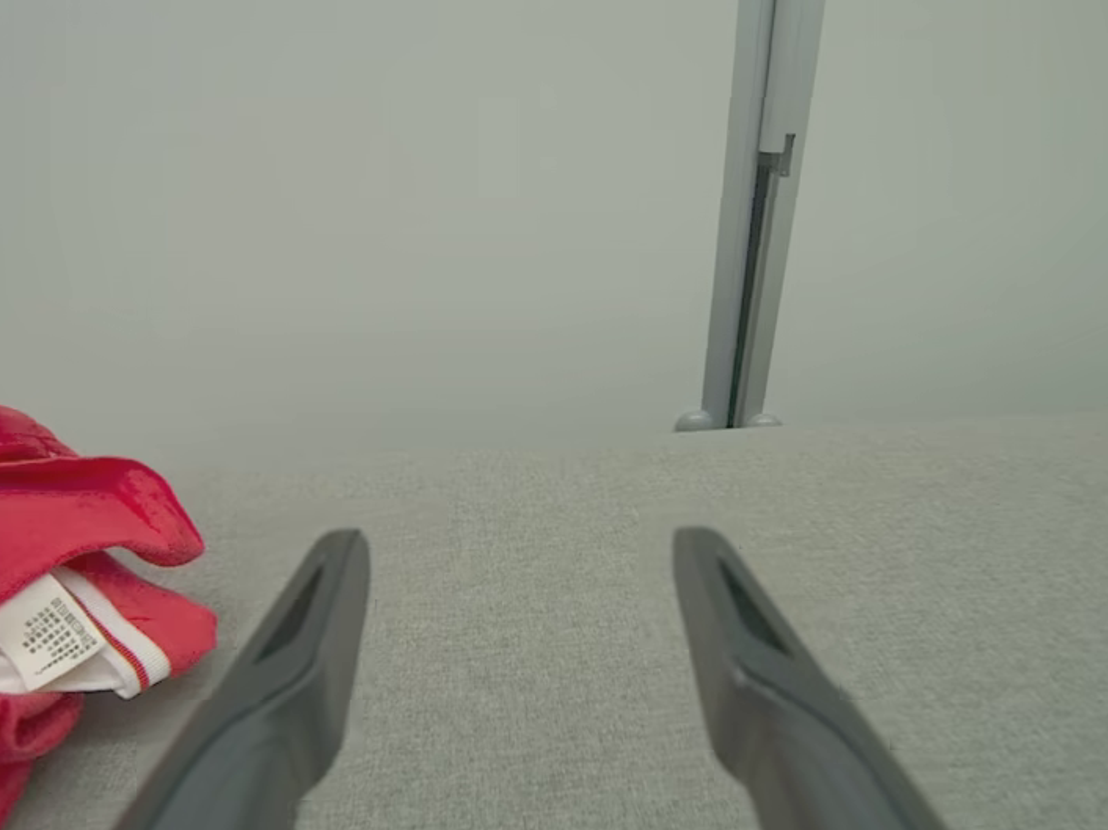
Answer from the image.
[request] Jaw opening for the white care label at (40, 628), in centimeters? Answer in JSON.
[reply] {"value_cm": 2.5}
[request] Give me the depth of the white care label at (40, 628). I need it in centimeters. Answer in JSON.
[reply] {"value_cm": 23.4}
